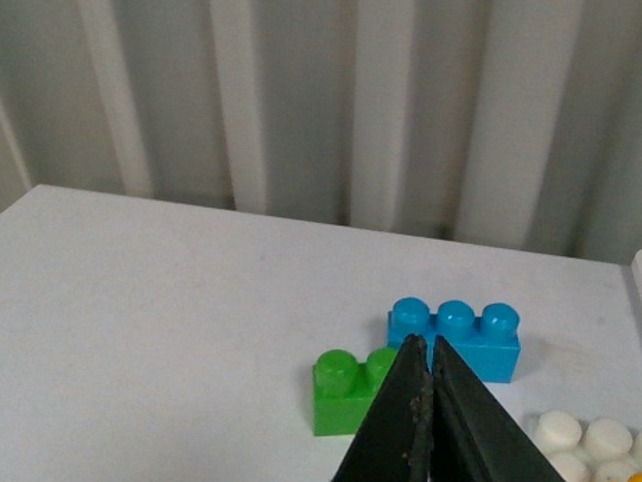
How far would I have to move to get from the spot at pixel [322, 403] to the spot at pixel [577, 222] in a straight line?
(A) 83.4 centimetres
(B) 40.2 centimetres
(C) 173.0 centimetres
B
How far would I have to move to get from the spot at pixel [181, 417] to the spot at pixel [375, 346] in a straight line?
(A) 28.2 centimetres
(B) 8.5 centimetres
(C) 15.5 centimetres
C
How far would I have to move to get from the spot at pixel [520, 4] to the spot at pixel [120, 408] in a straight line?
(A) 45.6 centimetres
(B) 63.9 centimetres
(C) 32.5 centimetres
A
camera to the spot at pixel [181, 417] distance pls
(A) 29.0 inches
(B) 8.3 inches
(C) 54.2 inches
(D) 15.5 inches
D
